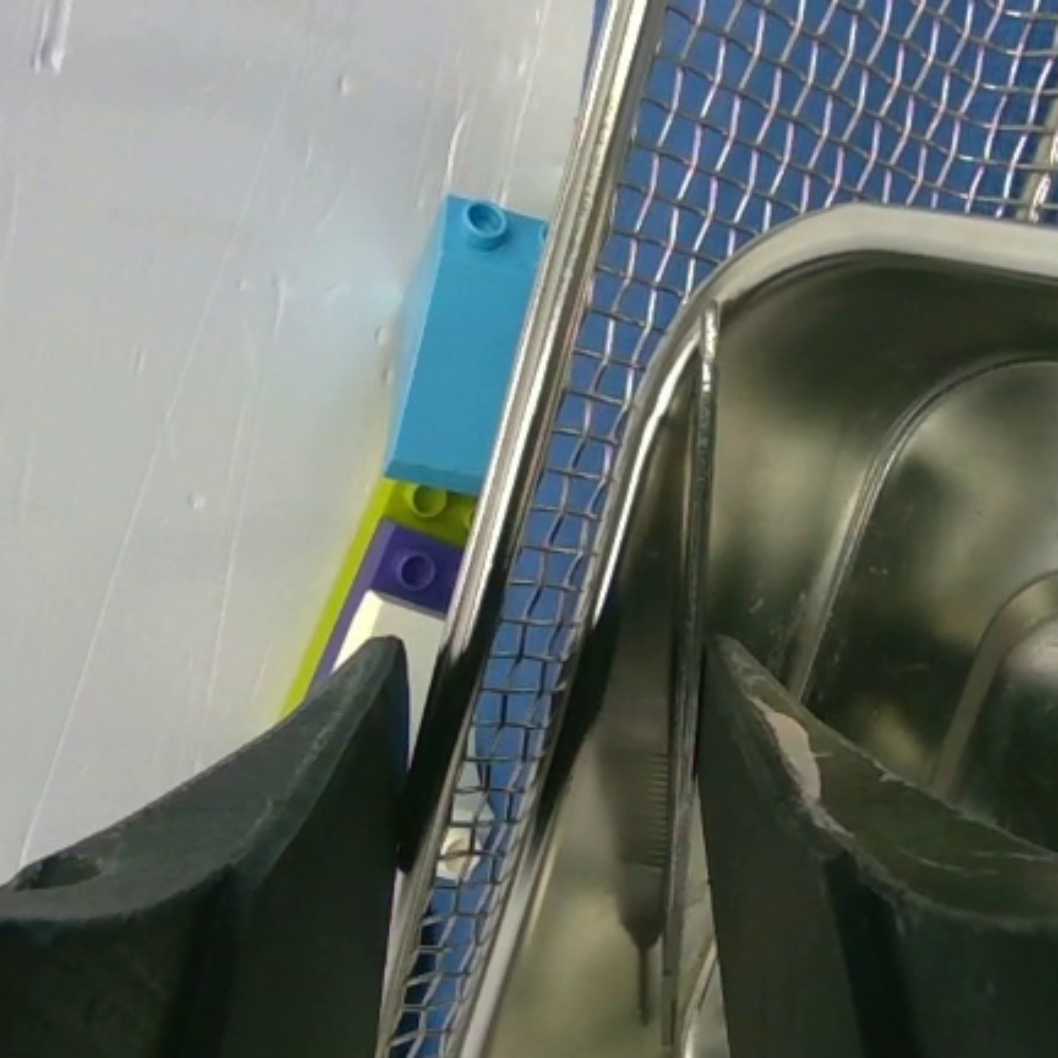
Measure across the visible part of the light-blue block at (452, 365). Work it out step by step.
Physical span: about 5.9 cm
Edge pixels: (422, 484), (493, 204)
Span in the image = sqrt((493 - 422)^2 + (484 - 204)^2) = 289 px
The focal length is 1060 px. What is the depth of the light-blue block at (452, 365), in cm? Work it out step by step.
Depth = focal length * physical span / span in the image = 1060 * 5.9 / 289 = 21.6 cm
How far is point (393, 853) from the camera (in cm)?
12.7
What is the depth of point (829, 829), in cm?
8.3
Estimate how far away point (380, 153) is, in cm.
23.4
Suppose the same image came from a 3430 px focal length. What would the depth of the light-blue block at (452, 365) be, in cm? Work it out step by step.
Depth = focal length * physical span / span in the image = 3430 * 5.9 / 289 = 70.0 cm
